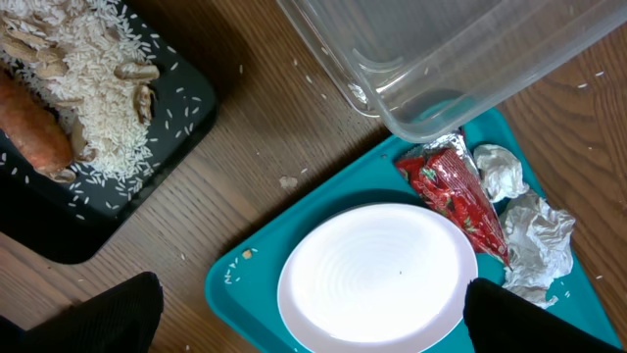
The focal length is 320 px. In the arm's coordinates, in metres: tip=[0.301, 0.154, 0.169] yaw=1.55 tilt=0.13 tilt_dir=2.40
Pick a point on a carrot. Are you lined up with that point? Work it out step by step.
Carrot: pixel (29, 126)
Going straight down, the gripper lands at: (295, 141)
Offset right in the image ≈ -0.177 m
Offset up in the image ≈ 0.020 m
Image right, in the arm's axes = (cos(yaw), sin(yaw)) = (cos(1.55), sin(1.55)) = (0.021, 1.000)
Image up, in the arm's axes = (-sin(yaw), cos(yaw)) = (-1.000, 0.021)
Move = offset right * image right + offset up * image up = -0.177 * (0.021, 1.000) + 0.020 * (-1.000, 0.021) = (-0.024, -0.177) m
New position = tip + move = (0.301, 0.154) + (-0.024, -0.177) = (0.277, -0.023) m
Length of the move = sqrt((-0.024)^2 + (-0.177)^2) = 0.179 m
Lined up (within 0.02 m)? 0.179 >= 0.02, so no
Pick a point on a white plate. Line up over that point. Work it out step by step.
White plate: pixel (379, 270)
Going straight down, the gripper lands at: (295, 141)
Offset right in the image ≈ 0.080 m
Offset up in the image ≈ -0.123 m
Image right, in the arm's axes = (cos(yaw), sin(yaw)) = (cos(1.55), sin(1.55)) = (0.021, 1.000)
Image up, in the arm's axes = (-sin(yaw), cos(yaw)) = (-1.000, 0.021)
Move = offset right * image right + offset up * image up = 0.080 * (0.021, 1.000) + (-0.123) * (-1.000, 0.021) = (0.125, 0.077) m
New position = tip + move = (0.301, 0.154) + (0.125, 0.077) = (0.426, 0.231) m
Length of the move = sqrt(0.125^2 + 0.077^2) = 0.147 m
Lined up before the move (within 0.02 m)? 0.147 >= 0.02, so no
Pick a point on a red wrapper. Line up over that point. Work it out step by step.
Red wrapper: pixel (441, 177)
Going straight down, the gripper lands at: (295, 141)
Offset right in the image ≈ 0.112 m
Offset up in the image ≈ -0.022 m
Image right, in the arm's axes = (cos(yaw), sin(yaw)) = (cos(1.55), sin(1.55)) = (0.021, 1.000)
Image up, in the arm's axes = (-sin(yaw), cos(yaw)) = (-1.000, 0.021)
Move = offset right * image right + offset up * image up = 0.112 * (0.021, 1.000) + (-0.022) * (-1.000, 0.021) = (0.024, 0.112) m
New position = tip + move = (0.301, 0.154) + (0.024, 0.112) = (0.325, 0.266) m
Length of the move = sqrt(0.024^2 + 0.112^2) = 0.115 m
Lined up before the move (within 0.02 m)? 0.115 >= 0.02, so no
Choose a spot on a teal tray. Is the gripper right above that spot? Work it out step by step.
Teal tray: pixel (368, 182)
Going straight down, the gripper lands at: (295, 141)
Offset right in the image ≈ 0.063 m
Offset up in the image ≈ -0.036 m
Image right, in the arm's axes = (cos(yaw), sin(yaw)) = (cos(1.55), sin(1.55)) = (0.021, 1.000)
Image up, in the arm's axes = (-sin(yaw), cos(yaw)) = (-1.000, 0.021)
Move = offset right * image right + offset up * image up = 0.063 * (0.021, 1.000) + (-0.036) * (-1.000, 0.021) = (0.037, 0.062) m
New position = tip + move = (0.301, 0.154) + (0.037, 0.062) = (0.338, 0.216) m
Length of the move = sqrt(0.037^2 + 0.062^2) = 0.072 m
Lined up (within 0.02 m)? 0.072 >= 0.02, so no
